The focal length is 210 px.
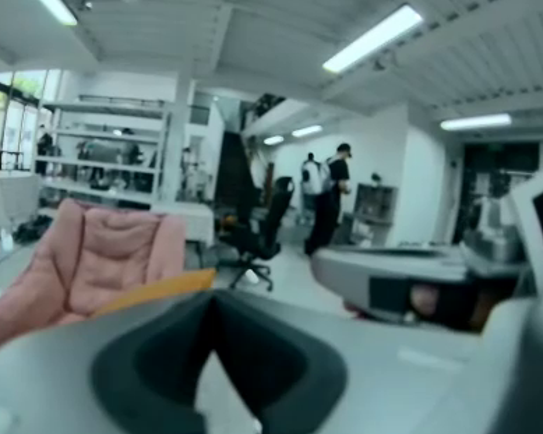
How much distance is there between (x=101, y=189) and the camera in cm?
218.9

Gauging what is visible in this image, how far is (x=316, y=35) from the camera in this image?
77.67 inches

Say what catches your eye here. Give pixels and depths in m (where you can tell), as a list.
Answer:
- chair (90, 256): 0.709 m
- cushion (165, 286)

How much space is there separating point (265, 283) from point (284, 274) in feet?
1.472

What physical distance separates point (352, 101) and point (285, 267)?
3.319m

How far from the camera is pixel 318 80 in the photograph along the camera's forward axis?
3.147m

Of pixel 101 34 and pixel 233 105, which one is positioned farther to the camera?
pixel 233 105

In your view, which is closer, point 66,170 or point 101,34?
point 101,34

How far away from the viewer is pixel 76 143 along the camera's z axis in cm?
210.9

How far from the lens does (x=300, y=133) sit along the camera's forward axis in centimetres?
525.7

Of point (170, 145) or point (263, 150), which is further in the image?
point (263, 150)

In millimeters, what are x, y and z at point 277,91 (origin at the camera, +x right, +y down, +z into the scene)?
(181, -2070, 3192)

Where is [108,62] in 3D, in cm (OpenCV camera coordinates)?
(-234.0, -235.0, 199.8)

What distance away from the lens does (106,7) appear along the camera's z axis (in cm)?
111.9

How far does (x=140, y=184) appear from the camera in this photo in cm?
287.1

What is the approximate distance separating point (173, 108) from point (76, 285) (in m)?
2.861

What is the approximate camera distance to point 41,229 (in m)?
1.573

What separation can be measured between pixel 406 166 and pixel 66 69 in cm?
585.5
